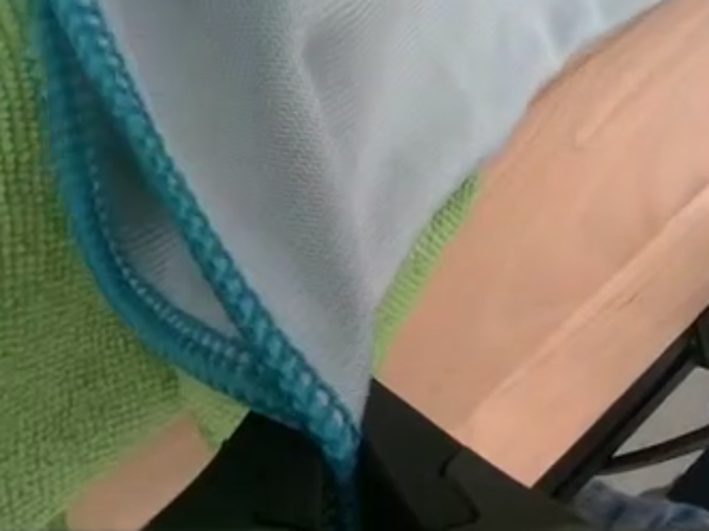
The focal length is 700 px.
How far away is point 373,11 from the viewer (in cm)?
14.2

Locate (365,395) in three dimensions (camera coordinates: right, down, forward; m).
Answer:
(0.001, 0.017, 0.089)

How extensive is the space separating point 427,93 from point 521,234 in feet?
0.21

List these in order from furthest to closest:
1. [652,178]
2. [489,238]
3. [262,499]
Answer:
[652,178] → [489,238] → [262,499]

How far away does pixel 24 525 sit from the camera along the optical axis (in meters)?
0.11

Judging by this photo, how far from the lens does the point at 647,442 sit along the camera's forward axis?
0.26 metres

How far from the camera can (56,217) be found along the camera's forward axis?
0.10 m

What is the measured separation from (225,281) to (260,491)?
3.1 cm

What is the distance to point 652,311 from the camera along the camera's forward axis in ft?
0.82

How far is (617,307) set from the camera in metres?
0.24

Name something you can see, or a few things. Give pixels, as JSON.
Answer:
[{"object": "stitched blue hem", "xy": [210, 322]}]

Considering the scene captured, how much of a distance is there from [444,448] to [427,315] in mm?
118

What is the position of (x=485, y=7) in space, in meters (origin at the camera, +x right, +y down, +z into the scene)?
(0.030, -0.062, 0.172)

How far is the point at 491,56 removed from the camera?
17.7cm

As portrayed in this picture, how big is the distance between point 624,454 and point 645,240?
76 millimetres

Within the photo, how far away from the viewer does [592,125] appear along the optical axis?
0.704 ft

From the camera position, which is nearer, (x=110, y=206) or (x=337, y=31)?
(x=110, y=206)

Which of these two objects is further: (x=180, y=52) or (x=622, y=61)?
(x=622, y=61)
